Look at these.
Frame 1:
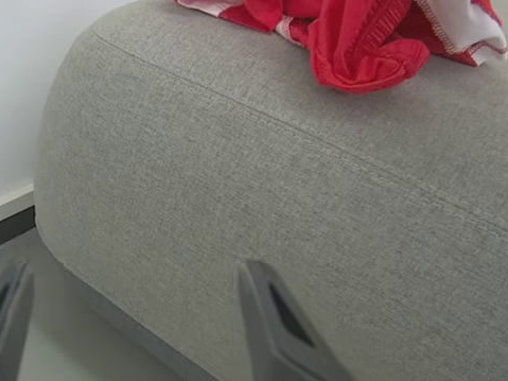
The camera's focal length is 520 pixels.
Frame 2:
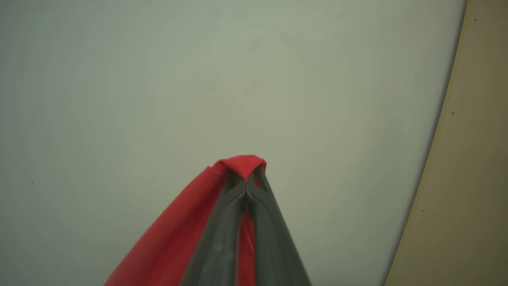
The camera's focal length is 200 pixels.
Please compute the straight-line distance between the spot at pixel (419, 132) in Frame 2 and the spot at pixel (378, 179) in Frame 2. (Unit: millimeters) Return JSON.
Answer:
{"answer_mm": 192}
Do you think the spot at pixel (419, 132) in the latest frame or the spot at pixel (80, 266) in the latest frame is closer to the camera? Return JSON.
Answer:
{"answer": "spot at pixel (80, 266) in the latest frame"}
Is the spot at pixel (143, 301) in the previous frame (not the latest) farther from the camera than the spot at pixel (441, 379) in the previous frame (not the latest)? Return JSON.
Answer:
{"answer": true}
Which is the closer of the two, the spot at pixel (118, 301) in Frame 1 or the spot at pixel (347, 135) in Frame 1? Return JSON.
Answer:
{"answer": "spot at pixel (347, 135) in Frame 1"}
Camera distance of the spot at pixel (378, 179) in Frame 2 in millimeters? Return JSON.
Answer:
{"answer_mm": 590}
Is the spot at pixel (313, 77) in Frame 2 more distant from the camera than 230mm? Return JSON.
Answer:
{"answer": true}
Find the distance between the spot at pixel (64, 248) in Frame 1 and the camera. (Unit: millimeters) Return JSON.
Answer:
{"answer_mm": 452}
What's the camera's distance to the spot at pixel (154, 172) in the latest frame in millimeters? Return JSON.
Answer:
{"answer_mm": 484}
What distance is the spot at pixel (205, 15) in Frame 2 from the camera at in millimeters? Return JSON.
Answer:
{"answer_mm": 440}
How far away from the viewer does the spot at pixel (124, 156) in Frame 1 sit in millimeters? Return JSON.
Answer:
{"answer_mm": 389}
